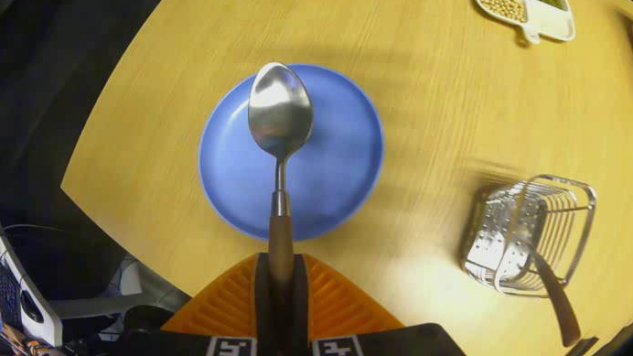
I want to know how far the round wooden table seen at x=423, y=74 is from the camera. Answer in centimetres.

30.6

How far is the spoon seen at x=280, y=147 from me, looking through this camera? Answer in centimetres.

17.0

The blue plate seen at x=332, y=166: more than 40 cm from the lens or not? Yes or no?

no

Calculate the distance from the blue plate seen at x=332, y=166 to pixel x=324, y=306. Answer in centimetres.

21.5

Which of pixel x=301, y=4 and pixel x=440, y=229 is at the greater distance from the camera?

pixel x=301, y=4

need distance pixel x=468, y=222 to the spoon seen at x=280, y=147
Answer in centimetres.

20.5

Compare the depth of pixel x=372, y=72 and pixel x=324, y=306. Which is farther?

pixel x=372, y=72

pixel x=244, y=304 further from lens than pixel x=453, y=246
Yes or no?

no

